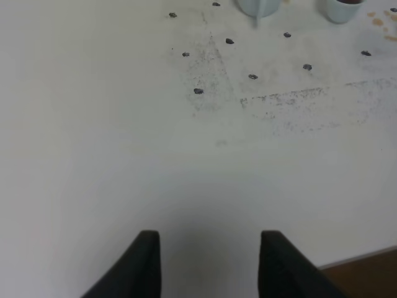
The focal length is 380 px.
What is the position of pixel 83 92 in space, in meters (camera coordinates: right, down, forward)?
(-0.134, -0.064, 0.444)

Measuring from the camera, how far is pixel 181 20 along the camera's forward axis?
0.512 m

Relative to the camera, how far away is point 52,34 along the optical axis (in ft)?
1.633

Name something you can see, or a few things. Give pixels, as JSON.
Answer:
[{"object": "teapot", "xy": [257, 6]}, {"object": "cup", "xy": [341, 7]}]

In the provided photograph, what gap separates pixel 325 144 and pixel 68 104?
290 mm

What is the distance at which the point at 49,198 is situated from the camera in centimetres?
36.9

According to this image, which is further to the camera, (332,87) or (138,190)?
(332,87)

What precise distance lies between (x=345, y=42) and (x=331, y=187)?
217 mm

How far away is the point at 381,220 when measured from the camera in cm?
36.0

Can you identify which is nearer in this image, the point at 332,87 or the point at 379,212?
the point at 379,212

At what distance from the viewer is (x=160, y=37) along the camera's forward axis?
0.494m

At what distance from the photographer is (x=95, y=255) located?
1.109 feet

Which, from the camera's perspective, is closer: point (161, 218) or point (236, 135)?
point (161, 218)

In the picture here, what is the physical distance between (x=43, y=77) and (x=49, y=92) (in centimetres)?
2.7

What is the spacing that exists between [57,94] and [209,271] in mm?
268

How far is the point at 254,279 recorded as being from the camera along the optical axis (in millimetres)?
327

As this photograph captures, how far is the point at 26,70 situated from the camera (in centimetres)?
46.2

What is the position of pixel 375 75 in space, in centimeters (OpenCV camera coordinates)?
(21.5, -8.7, 46.3)
